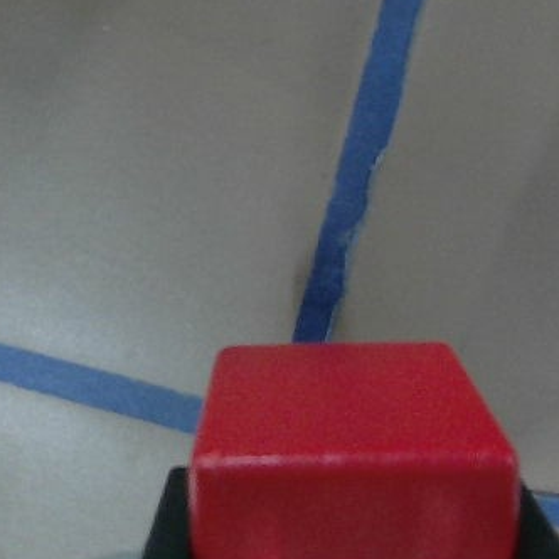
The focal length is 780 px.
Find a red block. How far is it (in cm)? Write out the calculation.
Position in the image: (354, 494)
Edges: (191, 486), (519, 486)
Span in pixels = 519 - 191 = 328 px
Real span ~ 4.9 cm
Distance = focal length * real span / span in pixels = 780 * 4.9 / 328 = 11.7 cm
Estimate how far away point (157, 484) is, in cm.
19.8
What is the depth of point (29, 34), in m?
0.179
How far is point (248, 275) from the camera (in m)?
0.186
